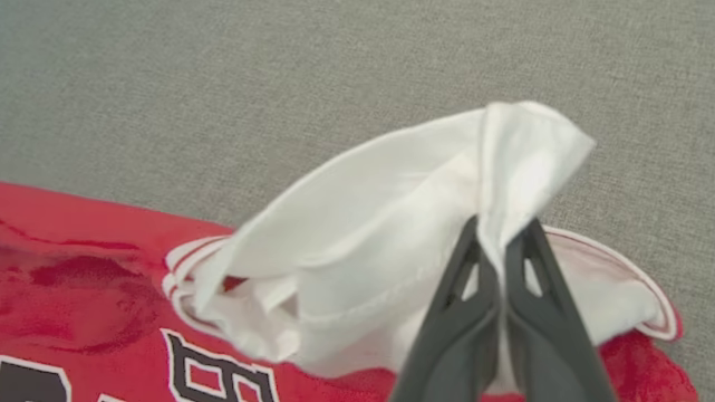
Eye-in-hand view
farther-by the point at (230,73) vs the point at (110,386) (cm): 7.6
real distance the point at (110,386) to the point at (229,141) (cm): 12.1
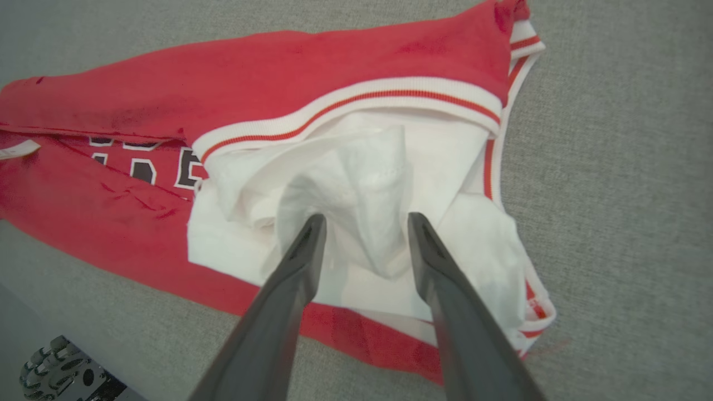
real distance the point at (555,25) to the point at (439,71) (cm): 7.3
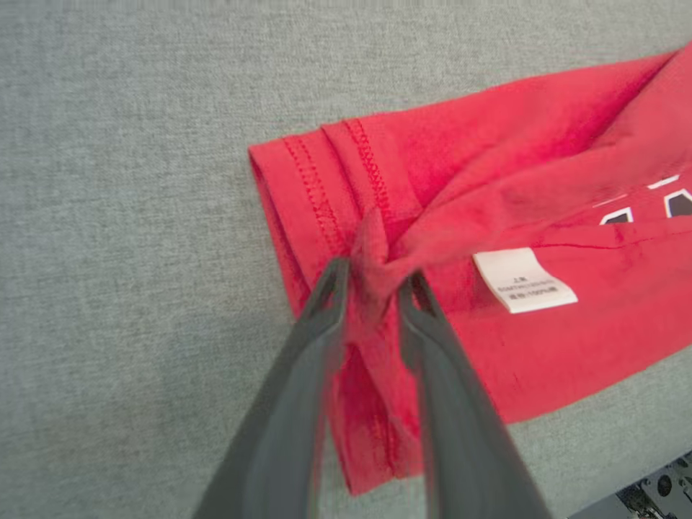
real distance the point at (553,118) to the fabric at (549,238) (cm): 5.5
